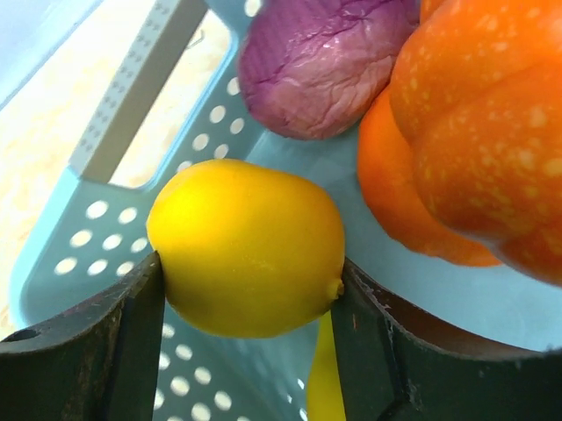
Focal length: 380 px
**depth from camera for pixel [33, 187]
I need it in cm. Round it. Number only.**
29

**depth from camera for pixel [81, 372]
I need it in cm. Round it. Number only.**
7

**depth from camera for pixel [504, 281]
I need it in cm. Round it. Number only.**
15

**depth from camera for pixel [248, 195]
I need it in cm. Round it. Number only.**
12

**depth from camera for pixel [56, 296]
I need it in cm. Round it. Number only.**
16

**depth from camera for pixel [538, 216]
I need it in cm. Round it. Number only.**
6

